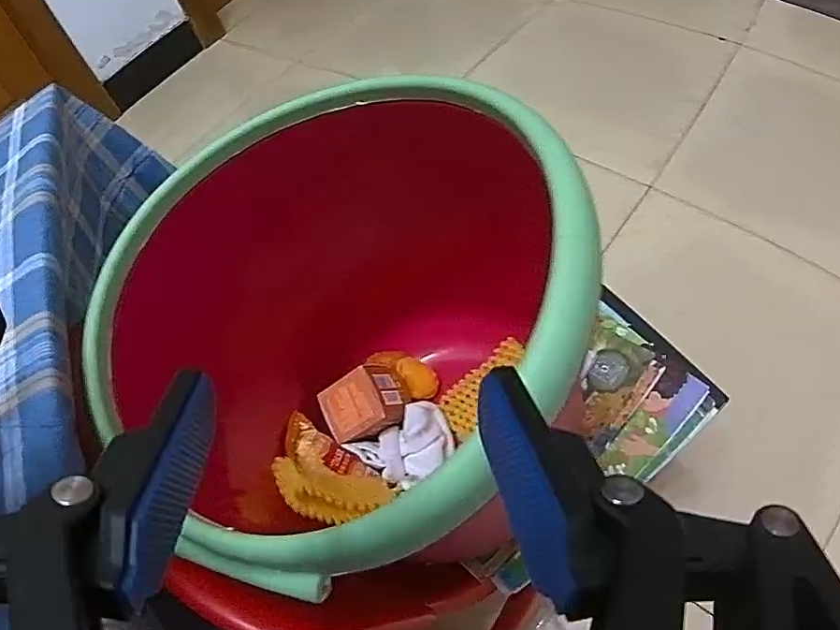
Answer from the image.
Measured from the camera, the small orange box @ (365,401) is forty centimetres away.
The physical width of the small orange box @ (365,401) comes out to six centimetres.
